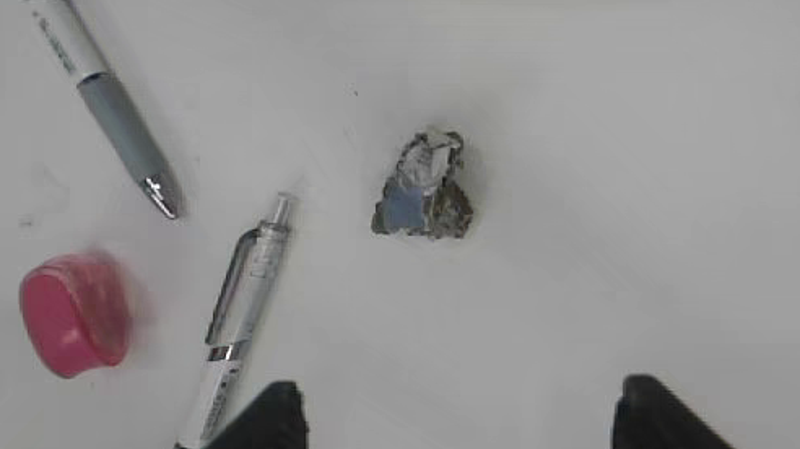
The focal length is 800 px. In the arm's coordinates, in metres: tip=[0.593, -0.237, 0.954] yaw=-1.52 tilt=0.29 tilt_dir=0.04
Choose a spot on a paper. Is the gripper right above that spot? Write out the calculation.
Paper: pixel (423, 189)
Where the gripper would land: (443, 241)
Error right in the image: about -0.007 m
Error up in the image: about 0.021 m
Image right, in the arm's axes = (cos(yaw), sin(yaw)) = (cos(-1.52), sin(-1.52)) = (0.051, -0.999)
Image up, in the arm's axes = (-sin(yaw), cos(yaw)) = (0.999, 0.051)
Move = error right * image right + error up * image up = -0.007 * (0.051, -0.999) + 0.021 * (0.999, 0.051) = (0.021, 0.008) m
Goal = tip + move = (0.593, -0.237) + (0.021, 0.008) = (0.614, -0.229) m
Length of the move = sqrt(0.021^2 + 0.008^2) = 0.022 m
Lined up (within 0.02 m)? 0.022 >= 0.02, so no
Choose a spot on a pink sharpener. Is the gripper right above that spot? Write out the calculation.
Pink sharpener: pixel (75, 316)
Where the gripper would land: (443, 241)
Error right in the image: about -0.117 m
Error up in the image: about -0.019 m
Image right, in the arm's axes = (cos(yaw), sin(yaw)) = (cos(-1.52), sin(-1.52)) = (0.051, -0.999)
Image up, in the arm's axes = (-sin(yaw), cos(yaw)) = (0.999, 0.051)
Move = error right * image right + error up * image up = -0.117 * (0.051, -0.999) + (-0.019) * (0.999, 0.051) = (-0.025, 0.116) m
Goal = tip + move = (0.593, -0.237) + (-0.025, 0.116) = (0.568, -0.121) m
Length of the move = sqrt((-0.025)^2 + 0.116^2) = 0.119 m
Lined up (within 0.02 m)? 0.119 >= 0.02, so no
